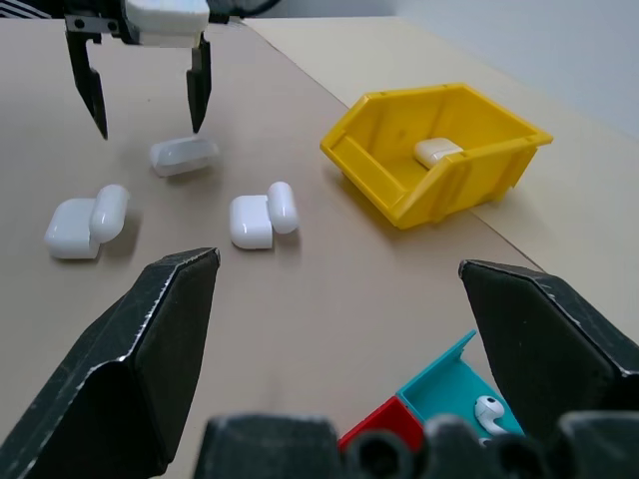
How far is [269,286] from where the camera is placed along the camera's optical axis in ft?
0.866

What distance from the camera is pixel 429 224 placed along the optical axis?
13.37 inches

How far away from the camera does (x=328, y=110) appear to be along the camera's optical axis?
46.4 cm

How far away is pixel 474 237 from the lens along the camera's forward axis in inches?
13.23

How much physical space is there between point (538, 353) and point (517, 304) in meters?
0.010

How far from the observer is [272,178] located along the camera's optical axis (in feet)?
1.149

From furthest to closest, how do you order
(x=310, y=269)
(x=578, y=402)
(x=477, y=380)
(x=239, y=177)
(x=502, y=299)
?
(x=239, y=177), (x=310, y=269), (x=477, y=380), (x=502, y=299), (x=578, y=402)

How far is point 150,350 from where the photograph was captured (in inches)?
2.36

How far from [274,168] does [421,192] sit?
139 millimetres

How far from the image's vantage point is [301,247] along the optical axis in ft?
0.967

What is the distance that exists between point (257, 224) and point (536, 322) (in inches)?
8.91

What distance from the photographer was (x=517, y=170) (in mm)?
349

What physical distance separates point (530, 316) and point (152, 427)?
0.069 meters

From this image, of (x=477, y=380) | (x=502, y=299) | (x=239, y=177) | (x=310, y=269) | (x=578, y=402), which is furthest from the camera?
(x=239, y=177)

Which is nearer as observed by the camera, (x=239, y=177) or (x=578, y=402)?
(x=578, y=402)

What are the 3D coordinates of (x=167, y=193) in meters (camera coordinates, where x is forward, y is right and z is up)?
(0.314, -0.119, 0.037)

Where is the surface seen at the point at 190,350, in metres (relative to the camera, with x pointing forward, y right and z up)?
(0.077, -0.024, -0.022)

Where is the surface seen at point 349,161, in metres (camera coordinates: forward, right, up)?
(0.335, 0.029, 0.066)

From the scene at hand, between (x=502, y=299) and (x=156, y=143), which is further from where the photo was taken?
(x=156, y=143)

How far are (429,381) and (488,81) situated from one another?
573 mm

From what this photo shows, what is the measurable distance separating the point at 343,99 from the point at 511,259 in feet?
0.937

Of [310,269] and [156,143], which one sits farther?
[156,143]

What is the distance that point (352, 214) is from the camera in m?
0.332
